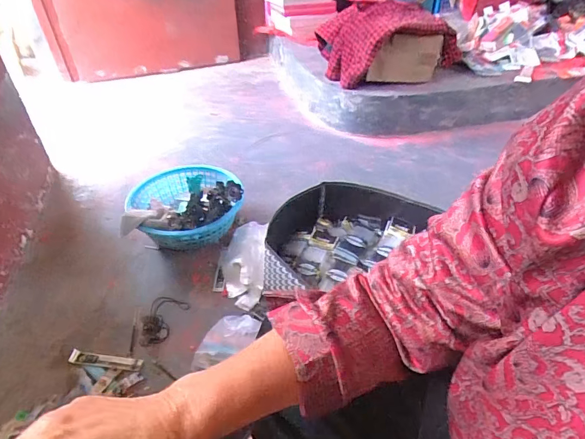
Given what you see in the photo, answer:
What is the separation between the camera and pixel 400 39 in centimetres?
148.7

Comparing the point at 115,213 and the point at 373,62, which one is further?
the point at 373,62

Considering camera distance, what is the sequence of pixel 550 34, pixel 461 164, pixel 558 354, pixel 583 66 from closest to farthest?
pixel 558 354 → pixel 461 164 → pixel 583 66 → pixel 550 34

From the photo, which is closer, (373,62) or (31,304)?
(31,304)

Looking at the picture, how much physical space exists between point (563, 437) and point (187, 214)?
942 mm

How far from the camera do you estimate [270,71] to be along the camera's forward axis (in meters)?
2.31

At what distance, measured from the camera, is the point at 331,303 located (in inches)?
12.01

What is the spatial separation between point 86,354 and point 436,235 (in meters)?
0.85

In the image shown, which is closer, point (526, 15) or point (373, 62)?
point (373, 62)

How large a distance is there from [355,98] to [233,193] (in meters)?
0.77

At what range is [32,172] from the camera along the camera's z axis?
4.132ft

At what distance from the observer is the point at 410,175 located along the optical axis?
1.40m

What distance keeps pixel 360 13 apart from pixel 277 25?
0.90 m

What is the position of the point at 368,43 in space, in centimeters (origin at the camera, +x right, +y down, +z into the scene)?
(29.2, -67.7, 148.0)

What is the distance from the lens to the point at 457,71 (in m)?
1.74

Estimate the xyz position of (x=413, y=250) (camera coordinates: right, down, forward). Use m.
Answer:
(0.090, 0.023, 0.288)

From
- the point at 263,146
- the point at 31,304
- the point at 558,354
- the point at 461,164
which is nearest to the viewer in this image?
the point at 558,354

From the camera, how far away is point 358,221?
1.05 meters

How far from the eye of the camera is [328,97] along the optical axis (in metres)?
1.68

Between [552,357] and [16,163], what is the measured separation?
54.81 inches

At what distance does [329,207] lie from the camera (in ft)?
3.47

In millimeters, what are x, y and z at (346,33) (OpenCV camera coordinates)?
(221, -759, 1572)

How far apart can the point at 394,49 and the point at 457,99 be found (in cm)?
37.0
